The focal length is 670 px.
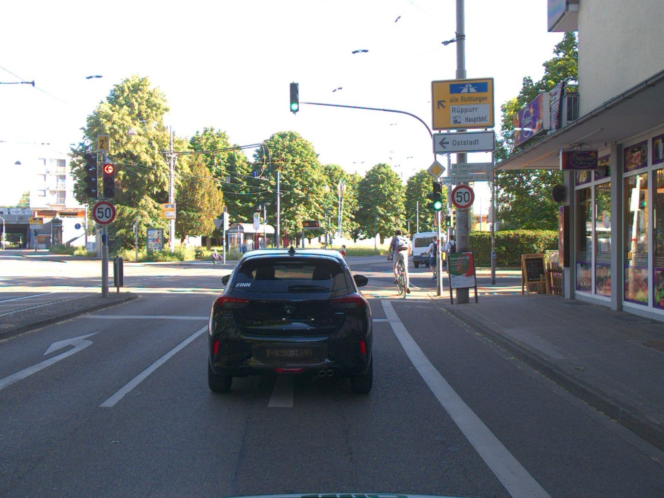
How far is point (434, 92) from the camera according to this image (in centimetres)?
1696

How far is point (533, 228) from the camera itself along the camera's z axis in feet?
120

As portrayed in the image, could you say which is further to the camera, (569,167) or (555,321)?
(569,167)

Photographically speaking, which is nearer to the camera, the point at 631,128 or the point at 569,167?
the point at 631,128

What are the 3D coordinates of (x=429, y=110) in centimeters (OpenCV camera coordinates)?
(247, -335, 1702)

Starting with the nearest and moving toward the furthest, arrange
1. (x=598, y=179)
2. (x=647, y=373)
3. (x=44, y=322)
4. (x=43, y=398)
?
(x=43, y=398) → (x=647, y=373) → (x=44, y=322) → (x=598, y=179)

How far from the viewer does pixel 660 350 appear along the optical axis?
844cm

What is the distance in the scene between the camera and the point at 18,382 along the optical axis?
723 centimetres

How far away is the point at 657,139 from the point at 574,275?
5068 mm

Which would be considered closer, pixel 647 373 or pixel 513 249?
pixel 647 373

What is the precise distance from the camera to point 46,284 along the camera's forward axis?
24238 millimetres

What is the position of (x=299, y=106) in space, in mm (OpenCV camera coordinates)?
(-976, -4041, 19939)

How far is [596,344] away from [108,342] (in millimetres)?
7106

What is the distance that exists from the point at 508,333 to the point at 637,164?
14.5 feet

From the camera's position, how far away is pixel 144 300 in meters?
17.3

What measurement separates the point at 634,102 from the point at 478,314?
5301mm

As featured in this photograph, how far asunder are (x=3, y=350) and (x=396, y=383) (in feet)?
18.8

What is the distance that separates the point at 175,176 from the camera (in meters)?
59.9

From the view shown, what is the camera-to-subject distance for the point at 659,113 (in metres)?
10.4

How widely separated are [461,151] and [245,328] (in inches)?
455

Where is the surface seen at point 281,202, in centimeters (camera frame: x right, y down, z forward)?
(-572, -498, 7482)

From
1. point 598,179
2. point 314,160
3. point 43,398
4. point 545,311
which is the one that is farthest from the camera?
point 314,160

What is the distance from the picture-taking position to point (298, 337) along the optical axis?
251 inches
